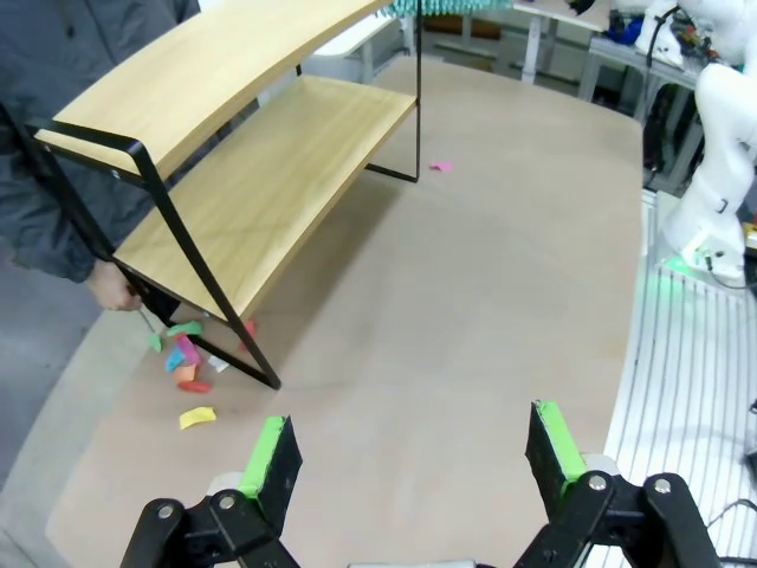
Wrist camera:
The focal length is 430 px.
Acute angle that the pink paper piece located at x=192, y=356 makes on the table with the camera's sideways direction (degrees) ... 54
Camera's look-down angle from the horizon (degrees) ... 55
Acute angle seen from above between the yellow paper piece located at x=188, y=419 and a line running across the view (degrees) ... 19
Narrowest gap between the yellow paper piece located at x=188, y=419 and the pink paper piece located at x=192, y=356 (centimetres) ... 6.3
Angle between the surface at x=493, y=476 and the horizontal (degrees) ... 0
